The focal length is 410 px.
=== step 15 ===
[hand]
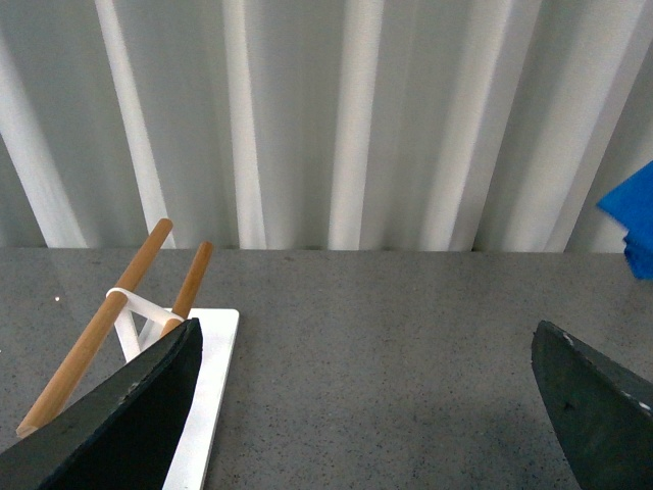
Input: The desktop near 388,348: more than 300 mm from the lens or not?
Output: Yes
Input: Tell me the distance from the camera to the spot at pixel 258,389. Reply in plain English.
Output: 421 mm or so.
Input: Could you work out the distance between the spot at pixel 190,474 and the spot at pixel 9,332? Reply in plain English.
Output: That's roughly 311 mm.
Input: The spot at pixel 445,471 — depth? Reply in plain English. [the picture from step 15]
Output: 354 mm.
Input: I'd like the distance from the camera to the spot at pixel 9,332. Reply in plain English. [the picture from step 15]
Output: Close to 477 mm.
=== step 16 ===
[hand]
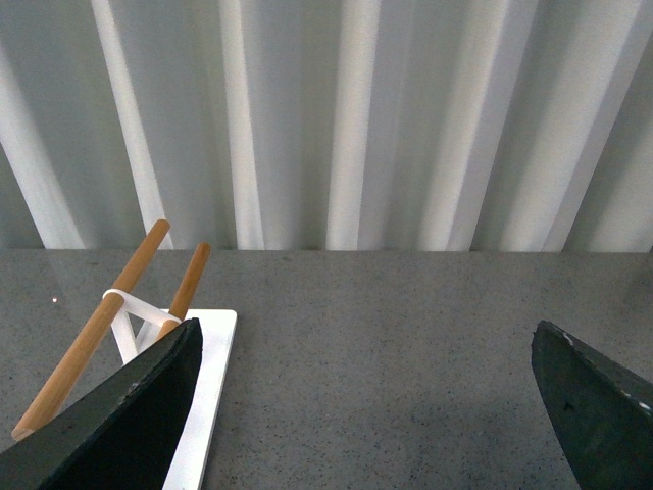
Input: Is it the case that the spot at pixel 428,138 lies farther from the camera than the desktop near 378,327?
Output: Yes
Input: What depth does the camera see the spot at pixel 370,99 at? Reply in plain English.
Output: 535 mm or so.
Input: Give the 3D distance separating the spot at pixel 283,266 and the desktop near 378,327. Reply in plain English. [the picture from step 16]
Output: Just about 185 mm.
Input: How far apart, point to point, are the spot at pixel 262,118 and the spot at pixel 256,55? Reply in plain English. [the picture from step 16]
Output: I get 78 mm.
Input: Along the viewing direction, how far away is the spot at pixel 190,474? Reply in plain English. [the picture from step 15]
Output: Looks like 336 mm.
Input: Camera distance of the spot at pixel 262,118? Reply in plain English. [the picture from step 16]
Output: The camera is 540 mm from the spot at pixel 262,118.
